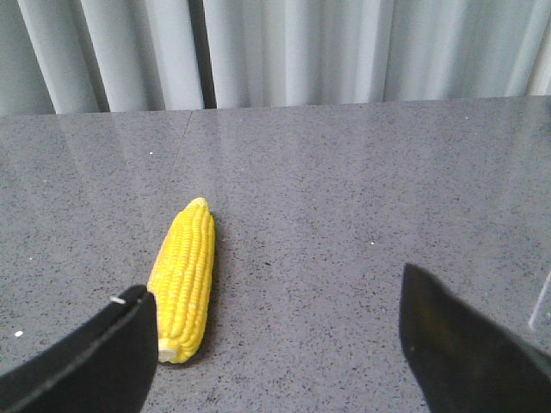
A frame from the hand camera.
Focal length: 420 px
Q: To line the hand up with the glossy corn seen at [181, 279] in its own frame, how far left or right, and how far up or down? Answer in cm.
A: It's 7.5 centimeters to the left and 10.4 centimeters down in the gripper's frame.
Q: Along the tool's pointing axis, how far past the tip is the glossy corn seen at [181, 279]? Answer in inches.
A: 7.3 inches more.
